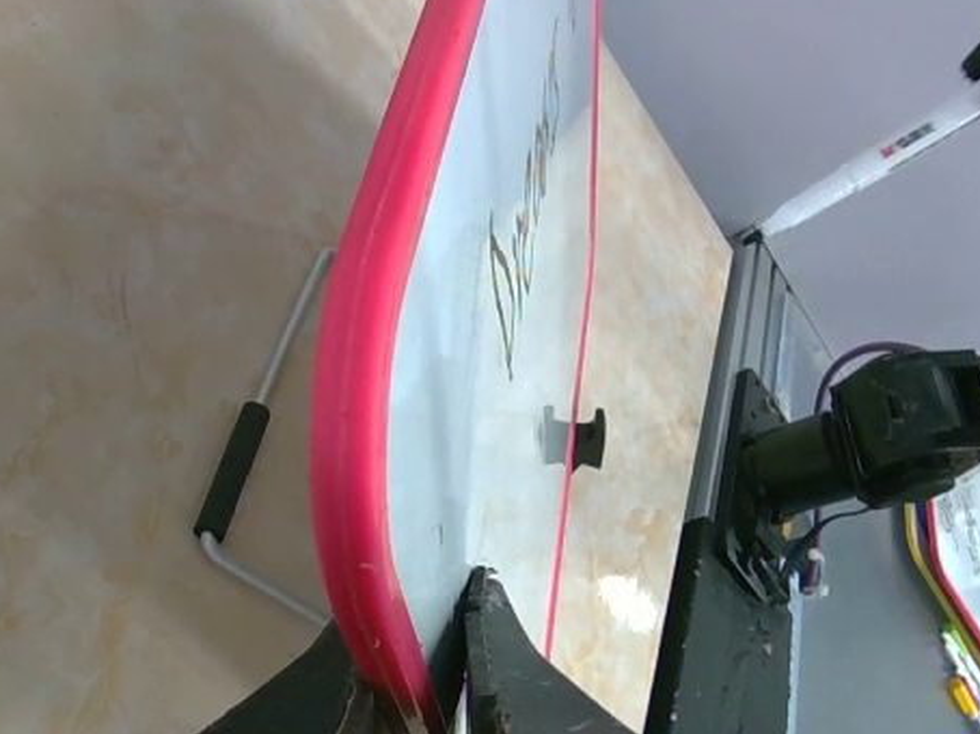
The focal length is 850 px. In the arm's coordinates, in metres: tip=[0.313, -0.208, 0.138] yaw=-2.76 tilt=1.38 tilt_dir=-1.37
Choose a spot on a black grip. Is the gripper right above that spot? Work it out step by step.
Black grip: at (242, 447)
Where the gripper would land: (121, 705)
Error right in the picture: about 0.027 m
Error up in the picture: about 0.089 m
Picture right, in the arm's axes = (cos(yaw), sin(yaw)) = (cos(-2.76), sin(-2.76)) = (-0.928, -0.372)
Picture up, in the arm's axes = (-sin(yaw), cos(yaw)) = (0.372, -0.928)
Move = error right * picture right + error up * picture up = 0.027 * (-0.928, -0.372) + 0.089 * (0.372, -0.928) = (0.008, -0.093) m
Goal = tip + move = (0.313, -0.208) + (0.008, -0.093) = (0.321, -0.301) m
Length of the move = sqrt(0.008^2 + (-0.093)^2) = 0.093 m
Lined up (within 0.02 m)? 0.093 >= 0.02, so no
